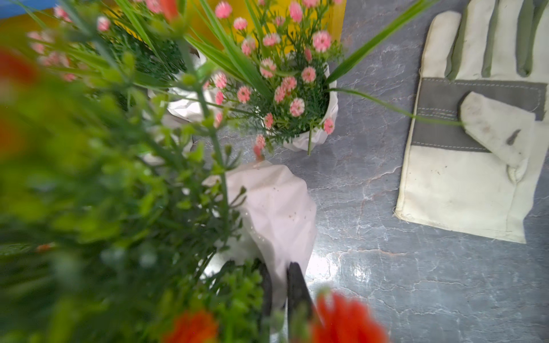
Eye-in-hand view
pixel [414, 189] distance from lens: 232 millimeters.
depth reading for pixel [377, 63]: 251 millimeters.
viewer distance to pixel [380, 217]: 244 millimeters.
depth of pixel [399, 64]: 245 millimeters.
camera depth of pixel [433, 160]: 230 millimeters.
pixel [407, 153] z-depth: 236 millimeters.
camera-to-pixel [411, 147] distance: 235 millimeters.
